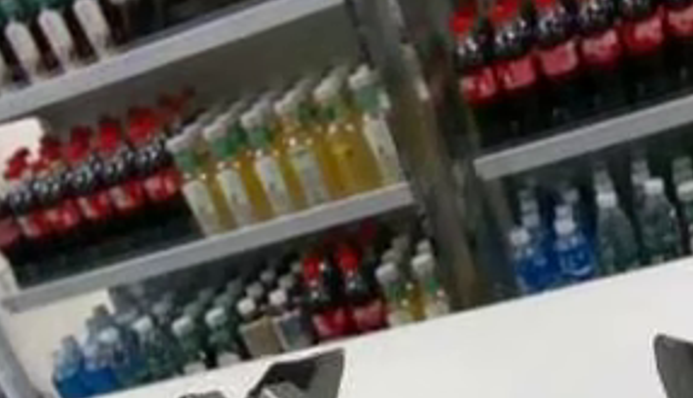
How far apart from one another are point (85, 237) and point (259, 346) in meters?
0.394

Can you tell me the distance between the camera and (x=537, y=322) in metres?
0.597

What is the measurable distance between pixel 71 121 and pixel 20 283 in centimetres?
38.8

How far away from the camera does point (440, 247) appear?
4.334 ft

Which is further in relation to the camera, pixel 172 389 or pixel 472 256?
pixel 472 256

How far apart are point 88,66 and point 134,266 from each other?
0.374 metres

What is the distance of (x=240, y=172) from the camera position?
1491mm

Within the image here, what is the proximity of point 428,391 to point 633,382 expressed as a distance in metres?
0.152

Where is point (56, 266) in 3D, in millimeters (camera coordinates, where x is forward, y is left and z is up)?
(1668, 550, -131)

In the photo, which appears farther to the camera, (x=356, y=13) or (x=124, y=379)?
(x=124, y=379)

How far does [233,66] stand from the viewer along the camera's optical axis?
171.5 centimetres

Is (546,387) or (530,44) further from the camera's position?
(530,44)

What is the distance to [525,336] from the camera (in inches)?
22.91

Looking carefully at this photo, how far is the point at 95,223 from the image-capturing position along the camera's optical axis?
1611 millimetres

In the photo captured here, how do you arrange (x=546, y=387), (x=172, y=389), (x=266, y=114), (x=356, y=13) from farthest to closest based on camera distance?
(x=266, y=114) > (x=356, y=13) > (x=172, y=389) > (x=546, y=387)

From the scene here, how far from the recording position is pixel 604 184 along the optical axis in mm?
1364

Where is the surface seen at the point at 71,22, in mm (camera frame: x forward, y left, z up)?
(1537, 484, 318)

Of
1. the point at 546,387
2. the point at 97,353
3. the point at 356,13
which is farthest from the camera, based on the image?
the point at 97,353

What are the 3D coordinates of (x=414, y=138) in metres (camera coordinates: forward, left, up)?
(1.272, -0.111, 0.096)

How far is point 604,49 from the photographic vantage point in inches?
48.85

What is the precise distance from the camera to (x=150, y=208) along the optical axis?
1.573m

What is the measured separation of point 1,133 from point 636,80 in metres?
1.669

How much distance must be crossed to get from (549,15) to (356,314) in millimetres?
637
